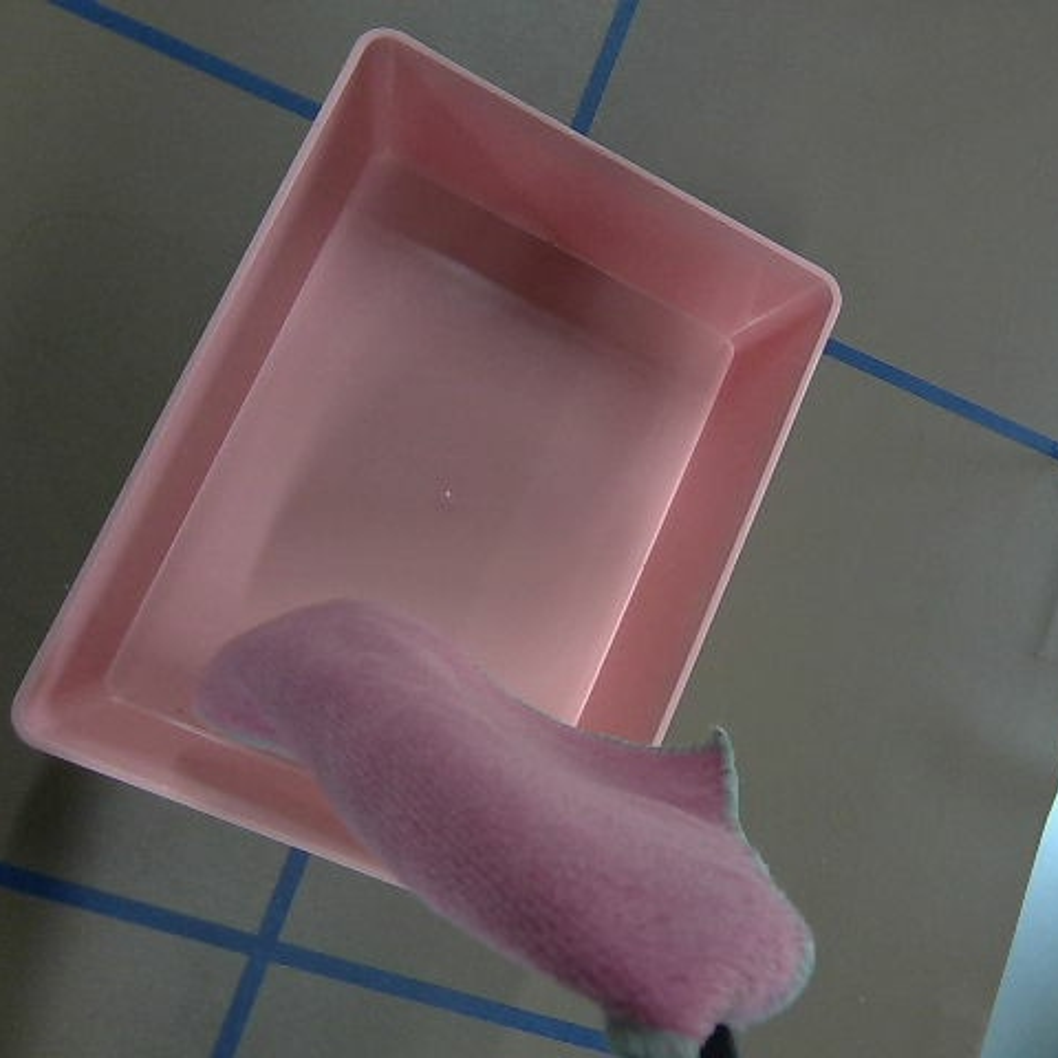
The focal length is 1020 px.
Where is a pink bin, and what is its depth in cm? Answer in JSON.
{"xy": [488, 397], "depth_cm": 53.8}
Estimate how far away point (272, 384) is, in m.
0.512
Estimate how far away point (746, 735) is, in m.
0.564
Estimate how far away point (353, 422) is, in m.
0.520
